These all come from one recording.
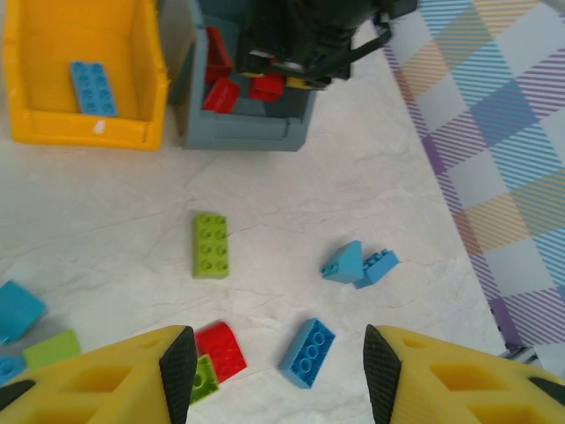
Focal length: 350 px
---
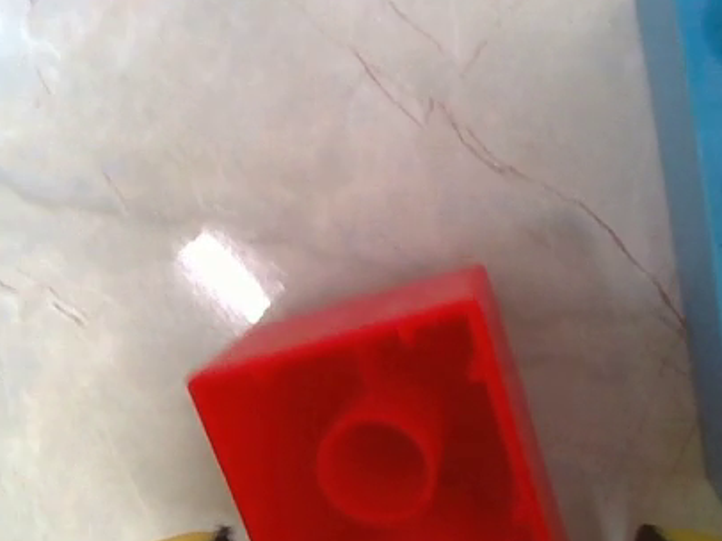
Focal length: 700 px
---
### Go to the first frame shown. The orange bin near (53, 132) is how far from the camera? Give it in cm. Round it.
roughly 29cm

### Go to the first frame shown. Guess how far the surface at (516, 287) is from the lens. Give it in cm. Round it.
roughly 61cm

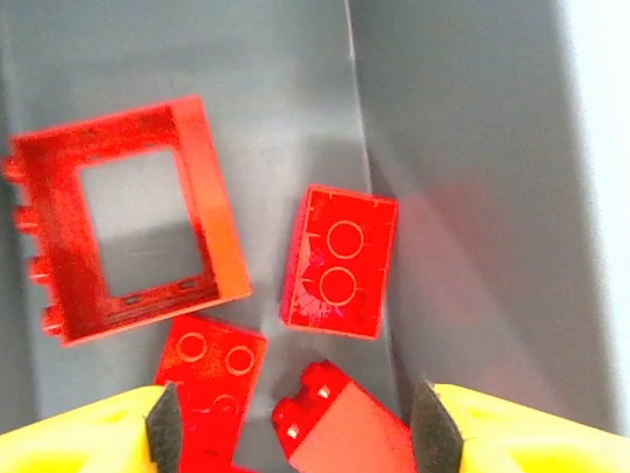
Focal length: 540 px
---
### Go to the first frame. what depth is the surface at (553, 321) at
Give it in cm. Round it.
roughly 57cm

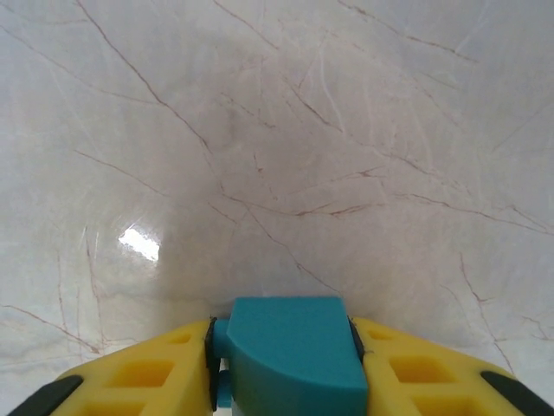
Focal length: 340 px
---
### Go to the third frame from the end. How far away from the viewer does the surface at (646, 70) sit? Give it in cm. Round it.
roughly 8cm

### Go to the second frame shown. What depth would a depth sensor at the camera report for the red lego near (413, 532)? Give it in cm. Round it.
roughly 7cm

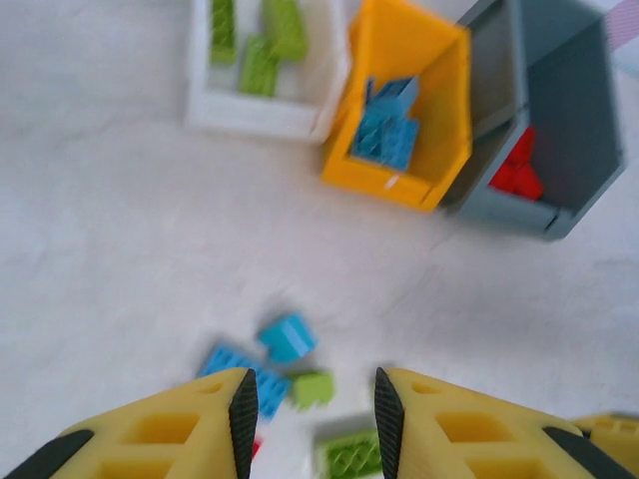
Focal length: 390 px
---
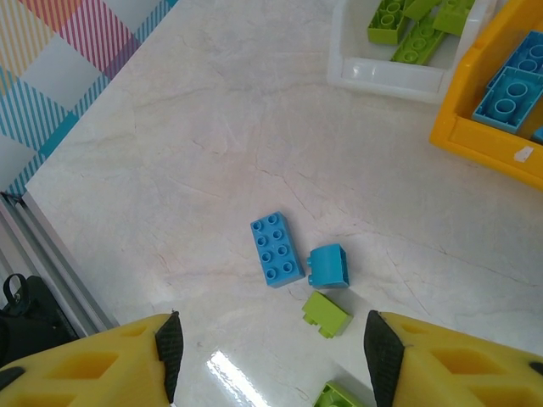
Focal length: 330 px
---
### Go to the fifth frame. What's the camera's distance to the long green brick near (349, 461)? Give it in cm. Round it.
roughly 31cm

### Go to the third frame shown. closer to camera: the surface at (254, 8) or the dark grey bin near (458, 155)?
the dark grey bin near (458, 155)

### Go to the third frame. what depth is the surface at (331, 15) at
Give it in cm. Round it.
roughly 20cm

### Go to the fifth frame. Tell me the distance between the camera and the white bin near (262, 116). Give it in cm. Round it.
roughly 32cm

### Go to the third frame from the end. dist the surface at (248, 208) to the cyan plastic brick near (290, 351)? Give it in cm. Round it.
roughly 3cm

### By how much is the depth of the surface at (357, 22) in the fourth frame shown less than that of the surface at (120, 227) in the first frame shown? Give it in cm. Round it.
25cm

